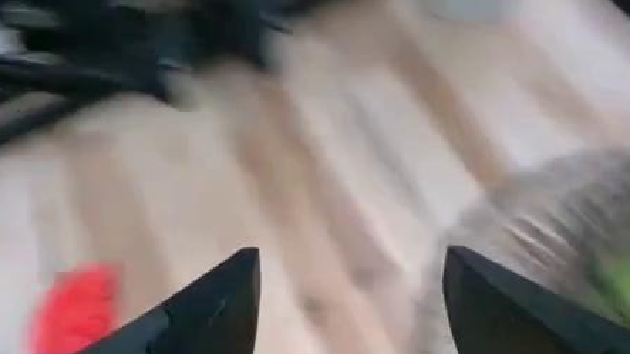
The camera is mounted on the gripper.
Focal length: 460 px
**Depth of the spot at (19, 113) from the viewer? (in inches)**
Along the camera's viewing axis, the spot at (19, 113) is 18.5 inches out.

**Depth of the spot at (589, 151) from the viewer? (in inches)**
Along the camera's viewing axis, the spot at (589, 151) is 15.5 inches out.

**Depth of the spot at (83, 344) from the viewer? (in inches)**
Along the camera's viewing axis, the spot at (83, 344) is 13.7 inches out.

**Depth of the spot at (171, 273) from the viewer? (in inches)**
Along the camera's viewing axis, the spot at (171, 273) is 15.2 inches out.

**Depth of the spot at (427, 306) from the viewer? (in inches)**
Along the camera's viewing axis, the spot at (427, 306) is 13.5 inches out.

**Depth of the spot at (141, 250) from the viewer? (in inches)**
Along the camera's viewing axis, the spot at (141, 250) is 15.7 inches out.

